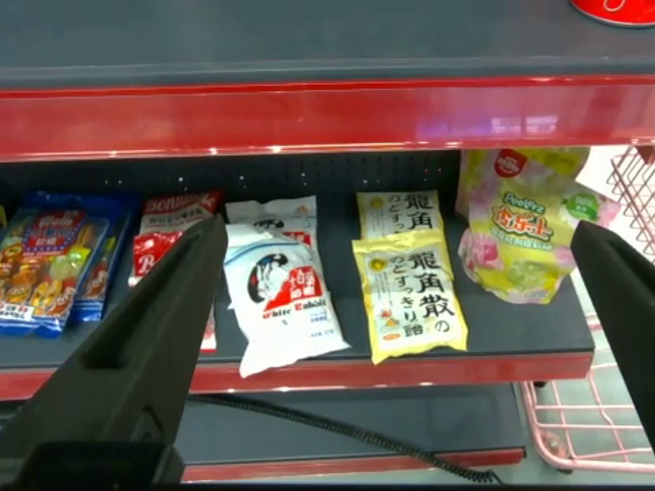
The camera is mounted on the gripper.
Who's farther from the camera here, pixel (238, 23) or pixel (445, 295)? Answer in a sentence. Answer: Pixel (445, 295) is the more distant one.
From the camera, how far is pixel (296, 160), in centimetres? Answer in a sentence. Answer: I'd say 65.9 centimetres.
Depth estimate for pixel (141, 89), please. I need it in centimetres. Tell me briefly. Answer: 24.7 centimetres, roughly.
